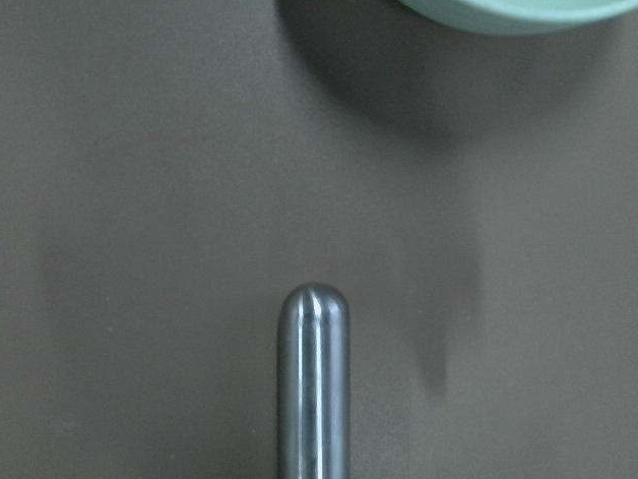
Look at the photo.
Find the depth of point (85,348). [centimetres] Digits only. 17.3
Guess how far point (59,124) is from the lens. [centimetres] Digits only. 16.7
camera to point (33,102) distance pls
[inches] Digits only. 6.5
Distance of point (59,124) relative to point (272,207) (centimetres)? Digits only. 8.1
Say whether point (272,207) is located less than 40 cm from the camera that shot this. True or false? True.
